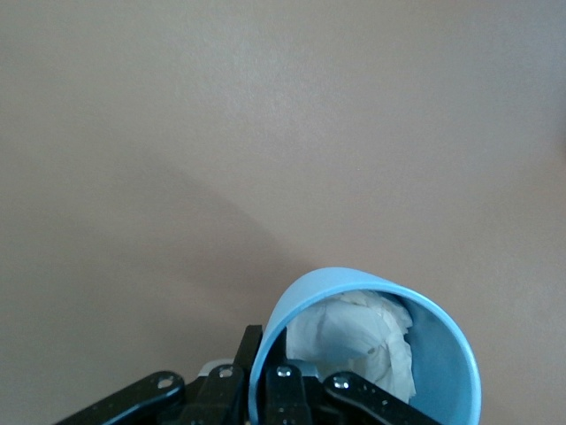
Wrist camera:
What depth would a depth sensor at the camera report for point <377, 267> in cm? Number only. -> 28.5
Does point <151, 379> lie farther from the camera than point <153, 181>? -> No
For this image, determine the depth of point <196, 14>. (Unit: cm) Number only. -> 26.1
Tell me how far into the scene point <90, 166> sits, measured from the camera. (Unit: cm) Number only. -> 26.9
